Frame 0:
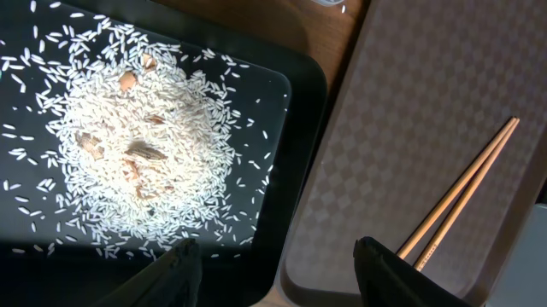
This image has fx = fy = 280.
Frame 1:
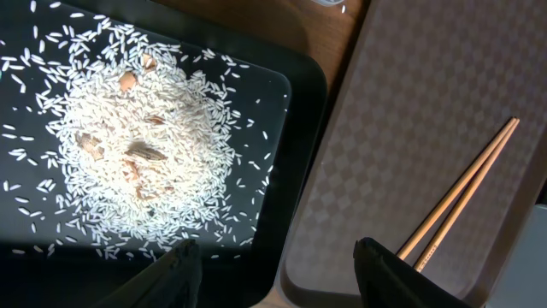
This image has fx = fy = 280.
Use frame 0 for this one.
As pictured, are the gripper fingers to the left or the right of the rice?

Right

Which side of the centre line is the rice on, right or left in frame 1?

Left

